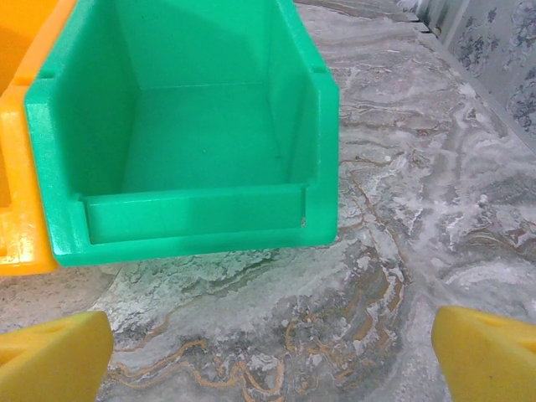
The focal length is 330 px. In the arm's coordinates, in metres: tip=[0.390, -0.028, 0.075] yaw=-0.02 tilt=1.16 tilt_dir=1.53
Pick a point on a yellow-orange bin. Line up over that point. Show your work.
Yellow-orange bin: pixel (17, 167)
Going straight down, the gripper lands at: (268, 376)
Error right in the image ≈ -0.097 m
Error up in the image ≈ 0.057 m
Image right, in the arm's axes = (cos(yaw), sin(yaw)) = (cos(-0.02), sin(-0.02)) = (1.000, -0.020)
Image up, in the arm's axes = (-sin(yaw), cos(yaw)) = (0.020, 1.000)
Move = error right × image right + error up × image up = -0.097 × (1.000, -0.020) + 0.057 × (0.020, 1.000) = (-0.096, 0.059) m
Target = tip + move = (0.390, -0.028) + (-0.096, 0.059) = (0.294, 0.031) m
Distance to move = √((-0.096)² + 0.059²) = 0.113 m
Already lined up (within 0.02 m)? 0.113 ≥ 0.02, so no
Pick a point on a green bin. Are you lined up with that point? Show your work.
Green bin: pixel (185, 126)
Going straight down, the gripper lands at: (268, 376)
Error right in the image ≈ -0.057 m
Error up in the image ≈ 0.158 m
Image right, in the arm's axes = (cos(yaw), sin(yaw)) = (cos(-0.02), sin(-0.02)) = (1.000, -0.020)
Image up, in the arm's axes = (-sin(yaw), cos(yaw)) = (0.020, 1.000)
Move = error right × image right + error up × image up = -0.057 × (1.000, -0.020) + 0.158 × (0.020, 1.000) = (-0.054, 0.159) m
Target = tip + move = (0.390, -0.028) + (-0.054, 0.159) = (0.336, 0.131) m
Distance to move = √((-0.054)² + 0.159²) = 0.168 m
Lined up (within 0.02 m)? 0.168 ≥ 0.02, so no
